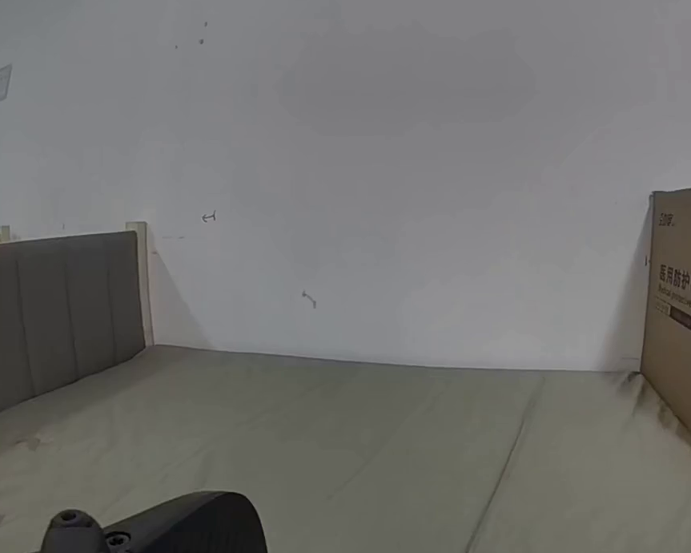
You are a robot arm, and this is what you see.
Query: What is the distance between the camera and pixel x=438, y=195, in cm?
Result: 115.5 centimeters
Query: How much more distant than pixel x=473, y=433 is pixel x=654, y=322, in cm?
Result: 15.7 centimeters
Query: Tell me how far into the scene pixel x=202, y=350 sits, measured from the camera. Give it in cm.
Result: 138.8 centimeters
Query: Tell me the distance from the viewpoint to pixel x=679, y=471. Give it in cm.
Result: 54.4 centimeters
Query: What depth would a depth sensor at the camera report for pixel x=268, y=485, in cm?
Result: 66.1 centimeters
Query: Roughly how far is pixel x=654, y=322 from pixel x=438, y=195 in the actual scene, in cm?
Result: 65.5 centimeters
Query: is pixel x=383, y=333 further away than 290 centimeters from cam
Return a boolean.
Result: false
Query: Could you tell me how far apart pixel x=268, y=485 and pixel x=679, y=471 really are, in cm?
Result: 65.5 centimeters
